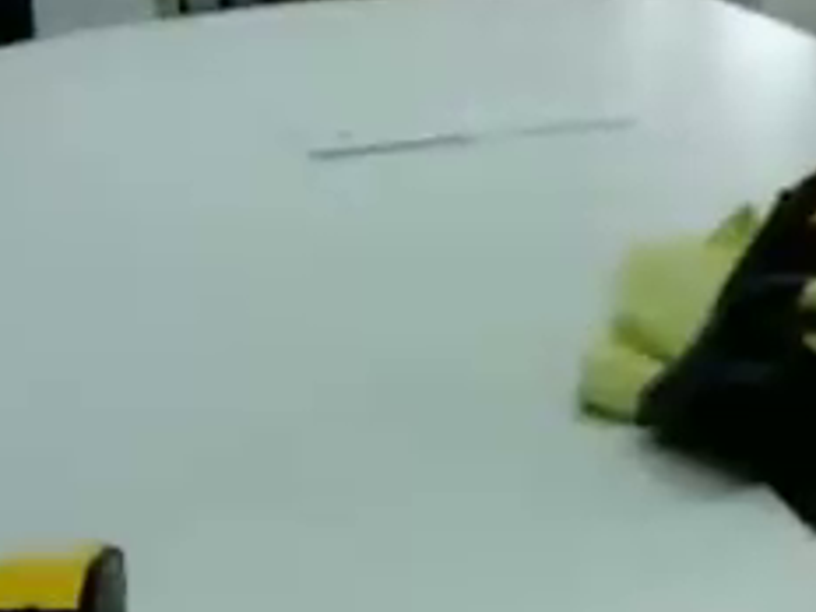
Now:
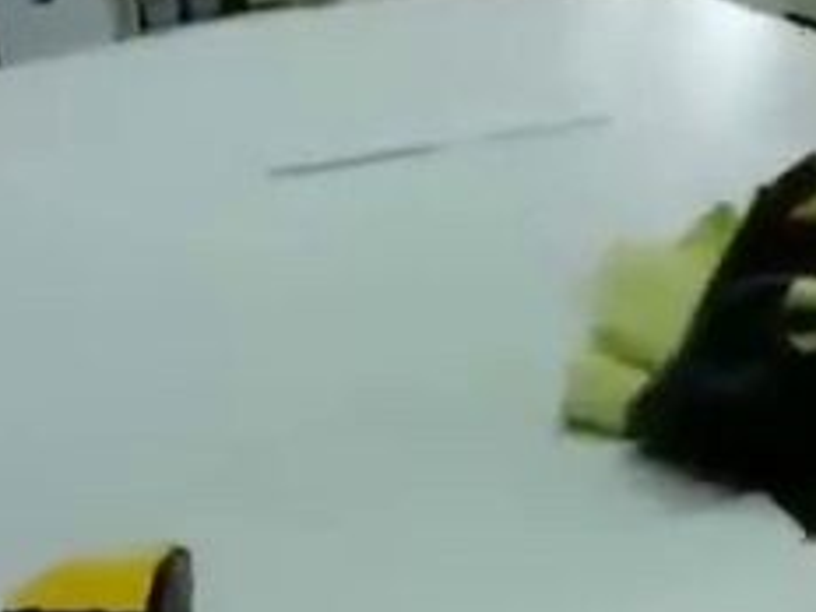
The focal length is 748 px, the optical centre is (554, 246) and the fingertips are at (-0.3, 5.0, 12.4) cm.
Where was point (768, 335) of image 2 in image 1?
[783, 333]
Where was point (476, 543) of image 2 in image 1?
[485, 520]
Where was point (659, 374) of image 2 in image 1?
[674, 365]
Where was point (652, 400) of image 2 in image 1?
[665, 389]
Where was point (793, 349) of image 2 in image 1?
[805, 348]
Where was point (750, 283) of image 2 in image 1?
[767, 281]
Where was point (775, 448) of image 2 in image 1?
[783, 444]
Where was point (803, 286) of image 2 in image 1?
out of view
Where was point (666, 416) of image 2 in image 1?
[678, 406]
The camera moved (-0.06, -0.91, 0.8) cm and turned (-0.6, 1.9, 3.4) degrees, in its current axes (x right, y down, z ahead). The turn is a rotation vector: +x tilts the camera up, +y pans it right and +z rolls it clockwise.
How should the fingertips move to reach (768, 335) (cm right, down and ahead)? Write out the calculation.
Same point in image 1: (783, 333)
Lens distortion: small
With the camera's turn undone = (783, 333) rotated by (0.6, -1.9, -3.4) degrees = (760, 311)
Disparity in y = 311 - 335 = -24 px
Pixels from centre = 311 - 246 = 65 px
Depth = (focal length * move down - pixels from centre * move ahead) / disparity = (748 * (-0.91) - 65 * 0.8) / (-24) = (-680.68 - 52) / (-24) = -732.68 / (-24) = 30.5 cm
Right of the camera ~ 9.0 cm
Down from the camera ~ 3.8 cm
Offset = (right, down, depth) - fingertips = (9.0, 3.8, 30.5) - (-0.3, 5.0, 12.4) = (9.3, -1.2, 18.1) cm
Between the fingers? no
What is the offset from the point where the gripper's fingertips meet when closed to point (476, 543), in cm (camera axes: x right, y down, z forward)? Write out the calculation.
Same point in image 1: (485, 520)
Lens distortion: too large to triangulate
Depth by eye ~ 26.8 cm
Right of the camera ~ -3.0 cm
Down from the camera ~ 11.3 cm
Offset = (right, down, depth) - fingertips = (-3.0, 11.3, 26.8) - (-0.3, 5.0, 12.4) = (-2.7, 6.3, 14.4) cm
Between the fingers? no
